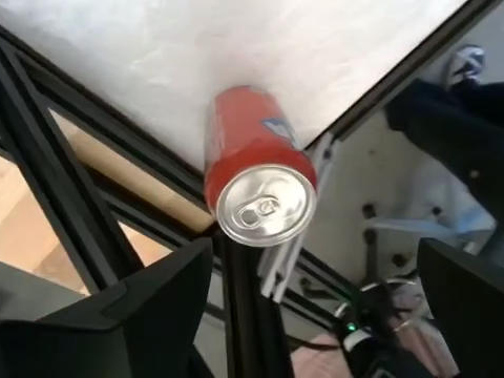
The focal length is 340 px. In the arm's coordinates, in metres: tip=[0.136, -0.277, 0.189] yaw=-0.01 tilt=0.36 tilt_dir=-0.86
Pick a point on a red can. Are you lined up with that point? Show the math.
Red can: at (254, 168)
Going straight down, the gripper lands at: (233, 74)
Gap right in the picture: about -0.005 m (measured in the arm's xy plane; from this camera angle, the point appears right of the landing spot)
Gap up in the picture: about -0.015 m
Picture right, in the arm's axes = (cos(yaw), sin(yaw)) = (cos(-0.01), sin(-0.01)) = (1.000, -0.010)
Picture up, in the arm's axes = (-sin(yaw), cos(yaw)) = (0.010, 1.000)
Move = gap right * picture right + gap up * picture up = -0.005 * (1.000, -0.010) + (-0.015) * (0.010, 1.000) = (-0.005, -0.015) m
New position = tip + move = (0.136, -0.277) + (-0.005, -0.015) = (0.131, -0.292) m
Length of the move = sqrt((-0.005)^2 + (-0.015)^2) = 0.016 m
Lined up (within 0.02 m)? 0.016 < 0.02, so yes
